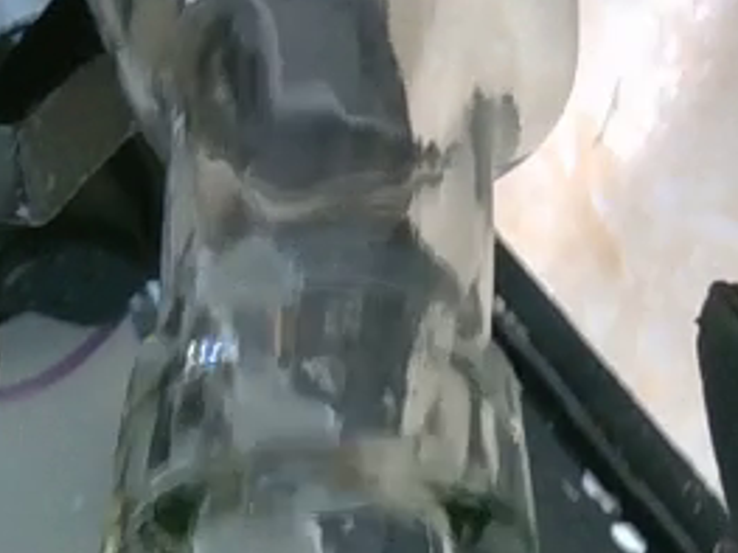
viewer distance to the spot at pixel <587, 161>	37 cm
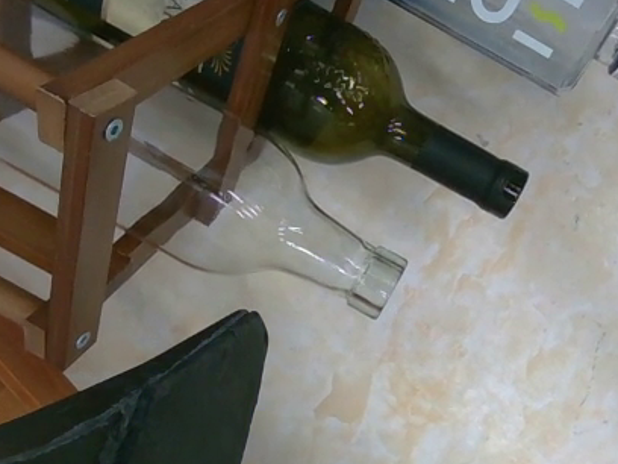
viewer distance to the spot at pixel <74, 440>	8 cm
